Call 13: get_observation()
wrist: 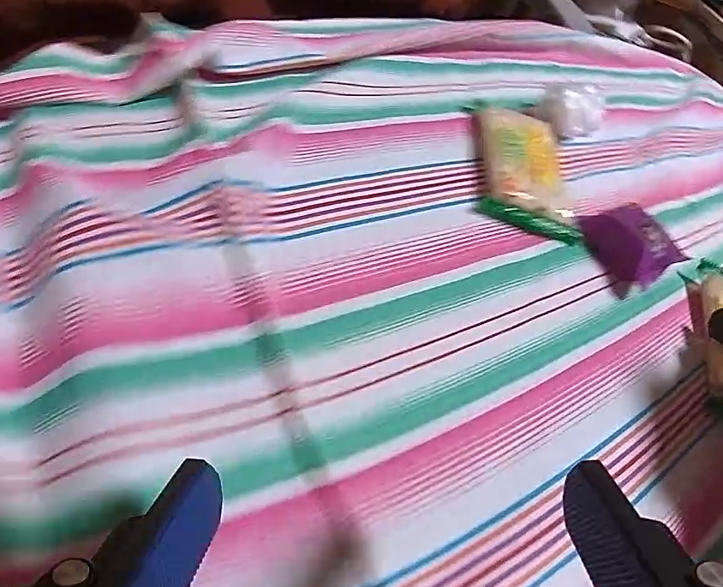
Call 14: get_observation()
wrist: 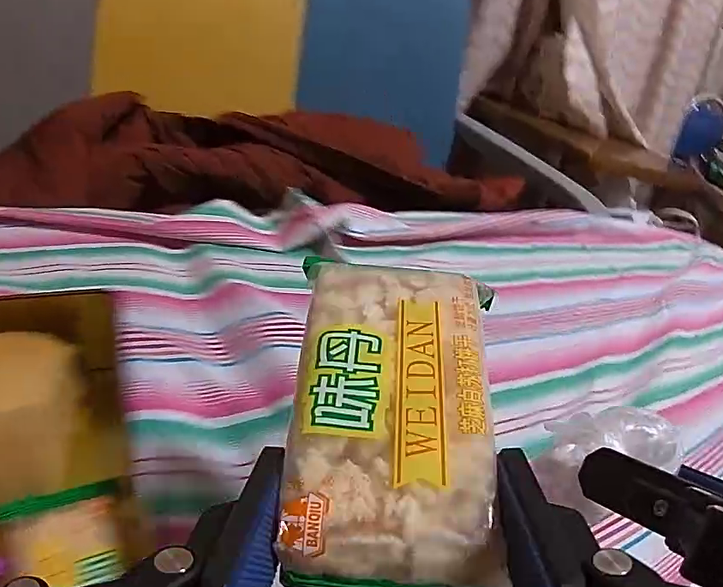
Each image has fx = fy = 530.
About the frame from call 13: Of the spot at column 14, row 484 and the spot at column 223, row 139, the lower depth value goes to the spot at column 14, row 484.
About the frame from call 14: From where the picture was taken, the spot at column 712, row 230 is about 68.5 inches away.
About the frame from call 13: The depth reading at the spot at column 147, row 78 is 10.4 inches.
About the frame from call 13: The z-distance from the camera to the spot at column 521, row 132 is 12.2 inches.
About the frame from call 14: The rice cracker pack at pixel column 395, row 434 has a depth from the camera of 4.3 inches.
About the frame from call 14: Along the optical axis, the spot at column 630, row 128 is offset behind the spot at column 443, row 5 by 12.4 inches.
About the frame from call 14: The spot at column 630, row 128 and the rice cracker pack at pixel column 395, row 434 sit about 59.0 inches from each other.
